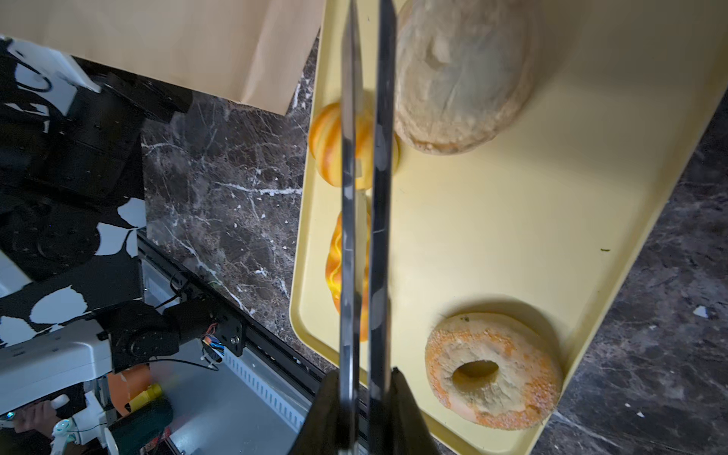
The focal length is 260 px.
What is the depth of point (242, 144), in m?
0.358
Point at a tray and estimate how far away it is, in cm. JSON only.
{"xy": [524, 220], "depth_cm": 19.1}
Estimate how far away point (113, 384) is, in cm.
70.7
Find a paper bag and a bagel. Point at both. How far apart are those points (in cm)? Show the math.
Paper bag: pixel (231, 49), depth ≈ 22.4 cm
Bagel: pixel (494, 372), depth ≈ 20.3 cm
Gap across the image ≈ 33.6 cm
Depth gap = 22.4 − 20.3 = 2.1 cm
Total distance = √(gap across the image² + depth gap²) = √(33.6² + 2.1²) = 33.7 cm
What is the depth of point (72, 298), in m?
0.546
